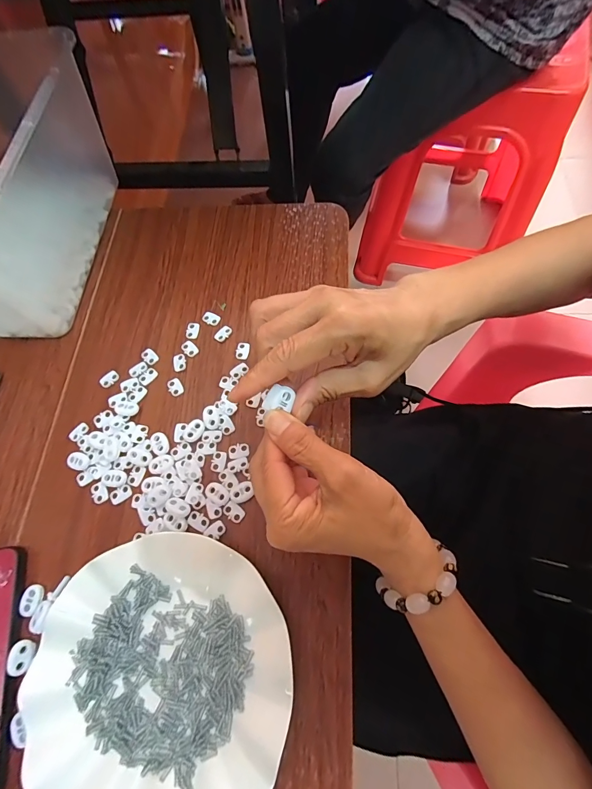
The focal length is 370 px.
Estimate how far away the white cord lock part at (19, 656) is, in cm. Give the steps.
Opposite edges: (28, 639), (11, 677)
True size ~ 3.2 cm
Size in the image = sqrt((28 - 11)**2 + (677 - 639)**2) = 42 px
Depth = focal length * true size / size in the image = 370 * 3.2 / 42 = 28.2 cm
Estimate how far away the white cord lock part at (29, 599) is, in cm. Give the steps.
Opposite edges: (40, 585), (20, 616)
True size ~ 3.0 cm
Size in the image = sqrt((40 - 20)**2 + (616 - 585)**2) = 37 px
Depth = focal length * true size / size in the image = 370 * 3.0 / 37 = 30.0 cm
